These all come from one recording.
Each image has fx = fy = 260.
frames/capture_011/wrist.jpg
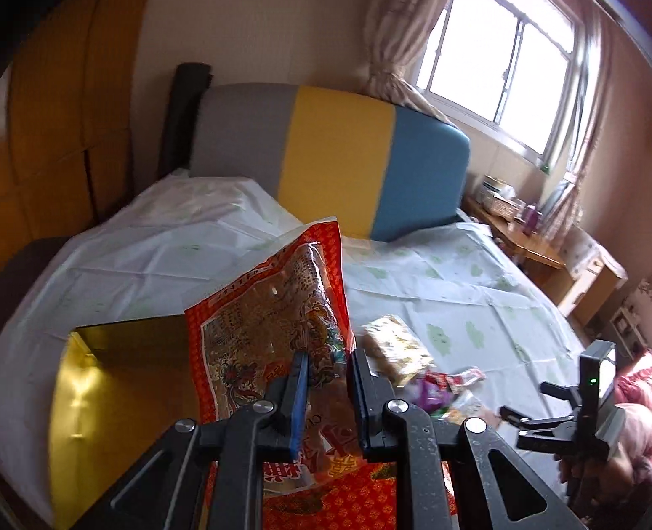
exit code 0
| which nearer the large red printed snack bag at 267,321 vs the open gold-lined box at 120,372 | The large red printed snack bag |
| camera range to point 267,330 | 14 cm |
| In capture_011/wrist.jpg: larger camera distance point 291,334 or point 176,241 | Point 176,241 |
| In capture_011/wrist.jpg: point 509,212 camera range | 105 cm |
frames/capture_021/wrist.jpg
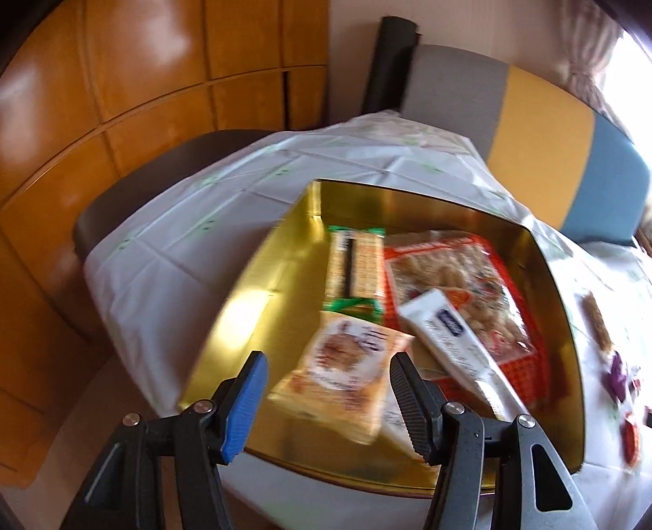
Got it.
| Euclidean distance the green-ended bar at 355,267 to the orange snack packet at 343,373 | 10 cm |
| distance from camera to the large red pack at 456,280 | 22 cm |
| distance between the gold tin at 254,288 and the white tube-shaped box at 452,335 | 16 cm |
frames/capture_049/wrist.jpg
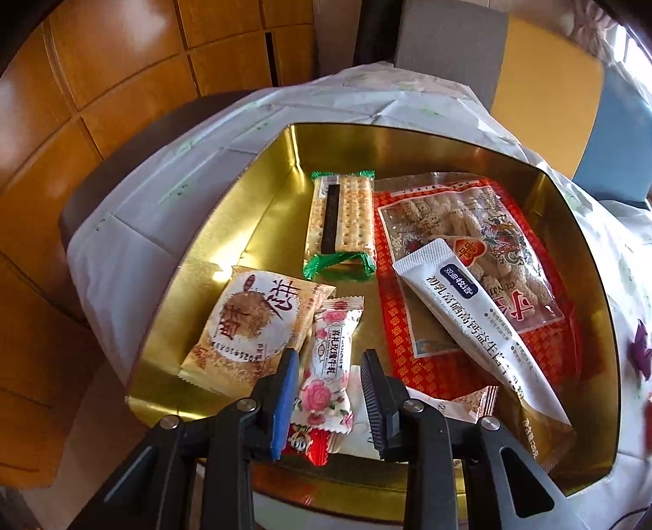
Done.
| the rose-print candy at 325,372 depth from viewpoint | 12 cm |
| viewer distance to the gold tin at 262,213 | 22 cm |
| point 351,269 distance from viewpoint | 18 cm |
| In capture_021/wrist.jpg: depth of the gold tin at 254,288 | 20 cm |
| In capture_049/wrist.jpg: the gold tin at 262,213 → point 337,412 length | 17 cm |
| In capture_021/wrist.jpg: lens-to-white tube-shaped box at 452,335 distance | 18 cm |
